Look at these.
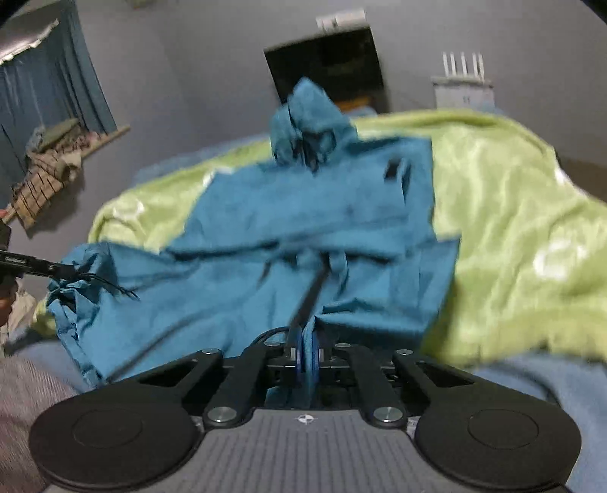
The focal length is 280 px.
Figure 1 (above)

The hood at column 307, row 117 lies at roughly 0.669m from the camera.
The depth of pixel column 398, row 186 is 0.499m.
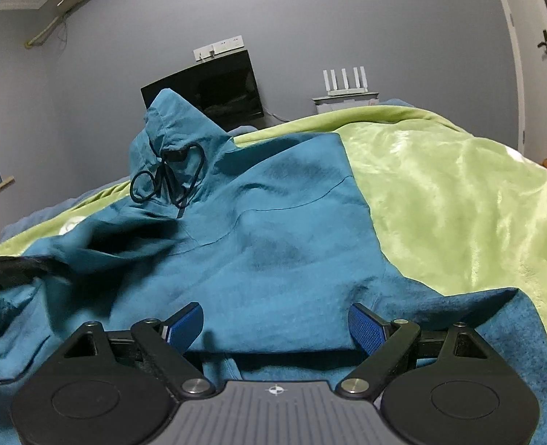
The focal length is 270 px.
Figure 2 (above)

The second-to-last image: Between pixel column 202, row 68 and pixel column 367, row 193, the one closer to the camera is pixel column 367, row 193.
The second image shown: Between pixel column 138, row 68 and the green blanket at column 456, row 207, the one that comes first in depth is the green blanket at column 456, row 207.
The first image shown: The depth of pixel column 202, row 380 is 0.074m.
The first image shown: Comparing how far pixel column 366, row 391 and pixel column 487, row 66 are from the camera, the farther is pixel column 487, row 66.
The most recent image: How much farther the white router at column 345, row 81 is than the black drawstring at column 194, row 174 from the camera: 1.108m.
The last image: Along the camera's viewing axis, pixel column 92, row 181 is 2.025m out.
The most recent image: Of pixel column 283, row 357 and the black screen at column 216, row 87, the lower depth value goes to pixel column 283, row 357.
